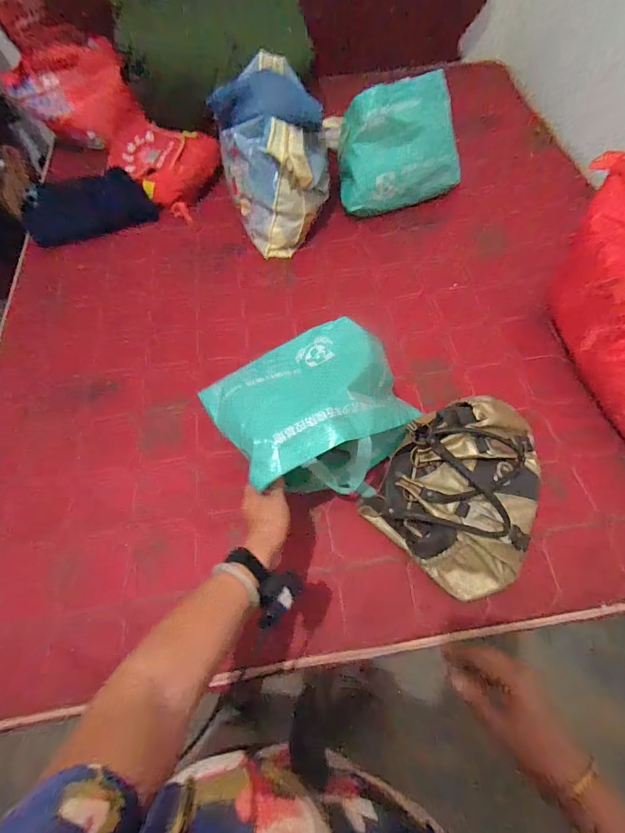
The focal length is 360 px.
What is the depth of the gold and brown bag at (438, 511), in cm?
64.1
